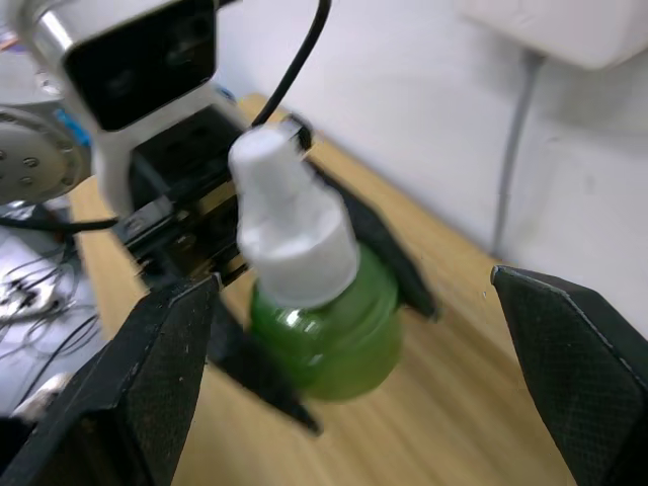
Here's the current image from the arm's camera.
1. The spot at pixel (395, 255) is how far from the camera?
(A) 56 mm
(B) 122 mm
B
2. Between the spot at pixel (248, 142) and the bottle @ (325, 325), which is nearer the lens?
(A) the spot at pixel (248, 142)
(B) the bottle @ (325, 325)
A
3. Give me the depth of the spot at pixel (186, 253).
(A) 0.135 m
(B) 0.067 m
A
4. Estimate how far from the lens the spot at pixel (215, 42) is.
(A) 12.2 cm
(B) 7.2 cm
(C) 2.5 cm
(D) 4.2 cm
A
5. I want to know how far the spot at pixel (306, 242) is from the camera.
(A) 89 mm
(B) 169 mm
A
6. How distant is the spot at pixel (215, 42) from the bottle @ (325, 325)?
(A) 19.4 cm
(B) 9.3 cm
B
